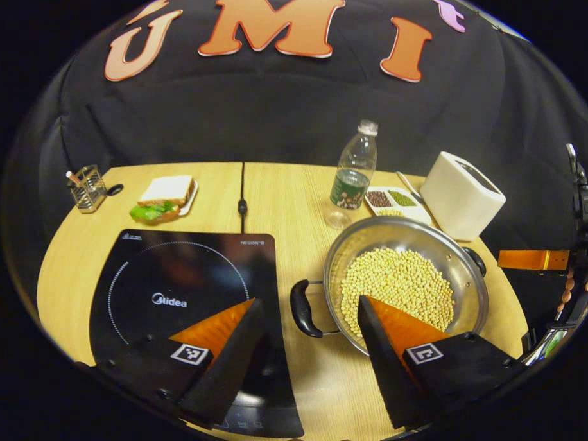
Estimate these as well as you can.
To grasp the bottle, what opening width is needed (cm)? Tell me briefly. About 6.2cm.
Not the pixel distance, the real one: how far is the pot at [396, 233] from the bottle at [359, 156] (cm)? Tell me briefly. Close to 17.4cm.
